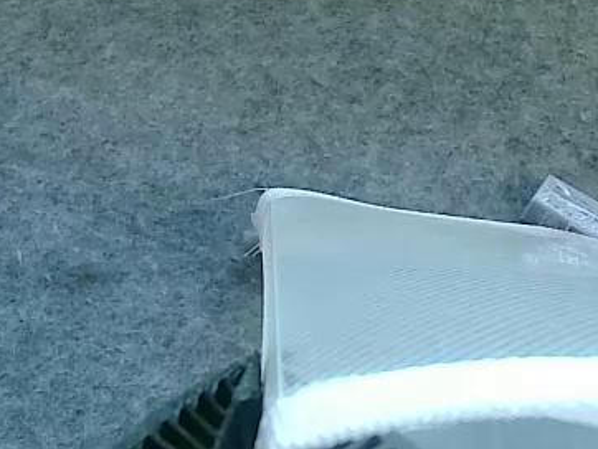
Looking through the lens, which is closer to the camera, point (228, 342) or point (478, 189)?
point (228, 342)

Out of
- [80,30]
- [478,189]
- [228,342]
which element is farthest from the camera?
[80,30]

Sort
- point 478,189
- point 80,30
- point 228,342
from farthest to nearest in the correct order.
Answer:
point 80,30, point 478,189, point 228,342

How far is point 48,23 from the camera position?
14.03 inches

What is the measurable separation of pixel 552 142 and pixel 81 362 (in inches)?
8.50

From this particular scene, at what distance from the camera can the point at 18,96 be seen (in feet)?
1.100

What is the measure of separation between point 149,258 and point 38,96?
0.323 ft

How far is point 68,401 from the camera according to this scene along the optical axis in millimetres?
267

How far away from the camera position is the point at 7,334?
11.00 inches

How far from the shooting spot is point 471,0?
368mm

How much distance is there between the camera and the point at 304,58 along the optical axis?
0.348 m

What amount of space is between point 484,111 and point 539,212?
5.8cm

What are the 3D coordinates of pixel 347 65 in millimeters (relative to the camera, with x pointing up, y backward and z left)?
(73, -347, -22)

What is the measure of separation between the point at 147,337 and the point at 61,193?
0.076 m

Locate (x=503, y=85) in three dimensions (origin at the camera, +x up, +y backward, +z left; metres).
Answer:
(0.063, -0.343, -0.092)

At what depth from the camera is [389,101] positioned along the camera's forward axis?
0.337 meters

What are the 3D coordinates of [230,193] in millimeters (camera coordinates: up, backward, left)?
(13, -312, 29)

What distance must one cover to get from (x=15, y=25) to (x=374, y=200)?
19.0 centimetres

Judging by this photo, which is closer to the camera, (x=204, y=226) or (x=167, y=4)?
(x=204, y=226)

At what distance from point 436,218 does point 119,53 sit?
0.545 ft

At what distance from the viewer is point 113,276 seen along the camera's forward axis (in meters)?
0.292

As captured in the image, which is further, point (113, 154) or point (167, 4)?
point (167, 4)

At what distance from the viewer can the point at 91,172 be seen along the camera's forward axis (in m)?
0.316
